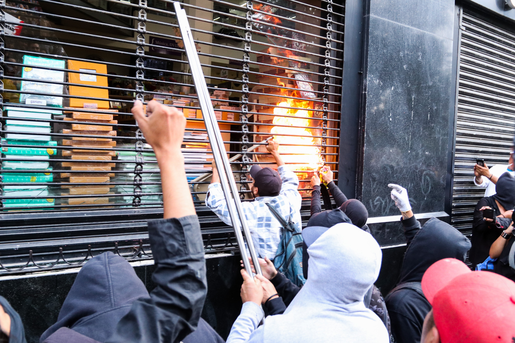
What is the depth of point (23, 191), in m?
3.04
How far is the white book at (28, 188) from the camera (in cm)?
303.5
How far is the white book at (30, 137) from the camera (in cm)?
295.3
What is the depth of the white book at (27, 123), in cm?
298.2
